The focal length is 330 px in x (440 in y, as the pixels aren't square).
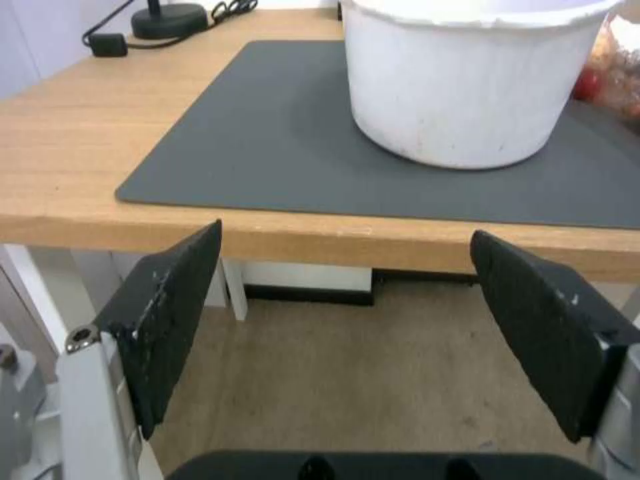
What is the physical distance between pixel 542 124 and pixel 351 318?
96.1cm

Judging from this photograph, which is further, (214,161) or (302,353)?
(302,353)

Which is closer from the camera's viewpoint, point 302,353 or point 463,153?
point 463,153

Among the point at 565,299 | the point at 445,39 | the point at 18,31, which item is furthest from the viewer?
the point at 18,31

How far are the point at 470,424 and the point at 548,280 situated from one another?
99.0cm

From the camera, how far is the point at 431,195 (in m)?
0.256

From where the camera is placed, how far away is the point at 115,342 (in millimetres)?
75

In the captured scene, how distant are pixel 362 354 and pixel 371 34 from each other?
0.931 m

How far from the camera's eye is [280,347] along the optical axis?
3.649 feet

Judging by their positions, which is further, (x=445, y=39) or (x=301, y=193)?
(x=301, y=193)

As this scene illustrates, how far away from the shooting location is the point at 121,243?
26.1cm

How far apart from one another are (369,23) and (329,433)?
34.03 inches

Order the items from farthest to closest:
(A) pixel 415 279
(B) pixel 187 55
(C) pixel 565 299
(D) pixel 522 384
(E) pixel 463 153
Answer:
1. (A) pixel 415 279
2. (D) pixel 522 384
3. (B) pixel 187 55
4. (E) pixel 463 153
5. (C) pixel 565 299

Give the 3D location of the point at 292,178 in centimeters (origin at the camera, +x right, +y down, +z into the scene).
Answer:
(-2.3, -3.9, 28.0)

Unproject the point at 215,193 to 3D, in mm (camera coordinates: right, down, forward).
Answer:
(-86, -28, 268)

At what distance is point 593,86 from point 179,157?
0.434 metres

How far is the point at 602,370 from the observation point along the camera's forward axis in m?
0.072

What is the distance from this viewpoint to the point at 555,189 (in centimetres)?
25.3

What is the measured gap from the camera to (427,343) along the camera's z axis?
3.600ft

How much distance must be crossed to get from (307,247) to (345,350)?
2.936 ft

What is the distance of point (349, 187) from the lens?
0.268 metres

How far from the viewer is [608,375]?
0.238 ft

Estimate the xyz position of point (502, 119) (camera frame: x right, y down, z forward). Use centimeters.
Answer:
(13.8, -6.8, 24.3)
